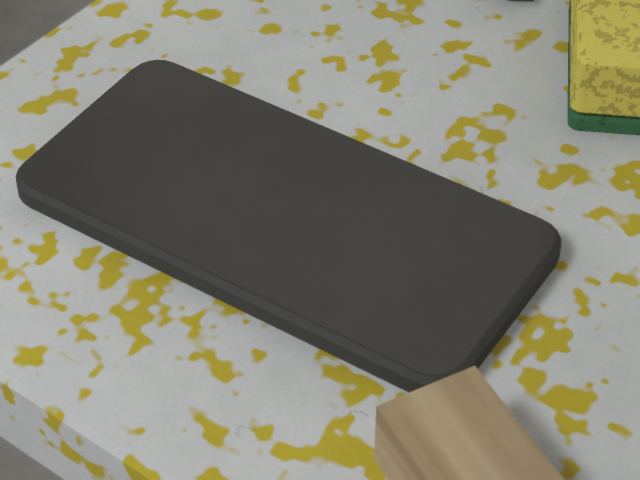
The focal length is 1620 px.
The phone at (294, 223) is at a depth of 436 mm.
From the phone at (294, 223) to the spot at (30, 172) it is 76 mm.
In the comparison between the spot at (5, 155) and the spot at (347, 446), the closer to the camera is the spot at (347, 446).
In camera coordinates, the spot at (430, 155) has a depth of 468 mm.
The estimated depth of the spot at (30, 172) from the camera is 450 mm.
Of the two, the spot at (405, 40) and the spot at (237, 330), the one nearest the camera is the spot at (237, 330).
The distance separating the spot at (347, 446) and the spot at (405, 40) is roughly 161 mm.
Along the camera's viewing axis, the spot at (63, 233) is 445 mm out.
